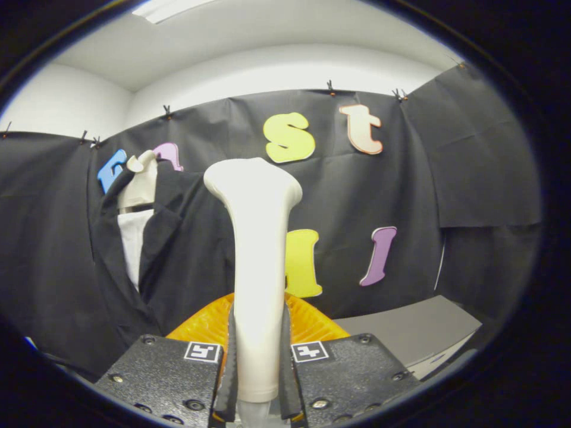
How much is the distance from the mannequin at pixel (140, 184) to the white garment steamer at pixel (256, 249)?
Approximately 36.4 cm
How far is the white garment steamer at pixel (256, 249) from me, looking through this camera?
Approximately 11.6 cm
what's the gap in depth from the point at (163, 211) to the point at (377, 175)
Approximately 39.4 cm
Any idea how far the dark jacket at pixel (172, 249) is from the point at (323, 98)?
Approximately 85.1 cm
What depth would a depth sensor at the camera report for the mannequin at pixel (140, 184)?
Approximately 31.6 cm
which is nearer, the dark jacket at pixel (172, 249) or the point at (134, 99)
The dark jacket at pixel (172, 249)
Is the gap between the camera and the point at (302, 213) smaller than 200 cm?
Yep
